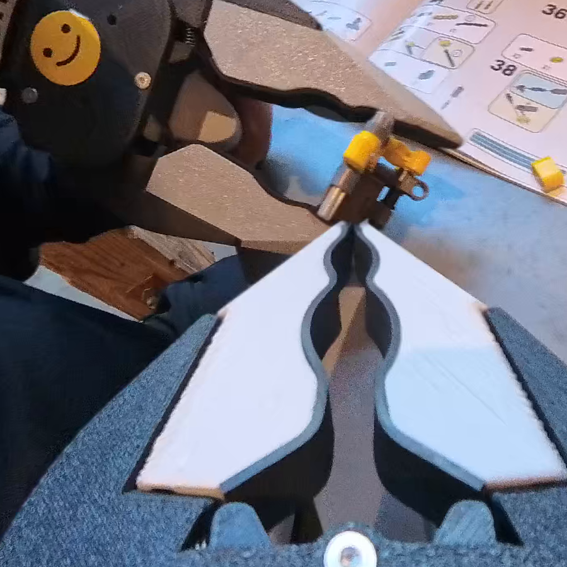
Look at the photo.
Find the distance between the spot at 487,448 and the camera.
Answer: ~6.5 cm
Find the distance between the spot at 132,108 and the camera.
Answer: ~17.0 cm
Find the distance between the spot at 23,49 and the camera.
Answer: ~17.7 cm
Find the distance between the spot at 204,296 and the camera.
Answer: ~42.4 cm
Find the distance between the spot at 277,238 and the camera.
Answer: ~16.8 cm
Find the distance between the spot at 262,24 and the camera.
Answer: ~16.0 cm
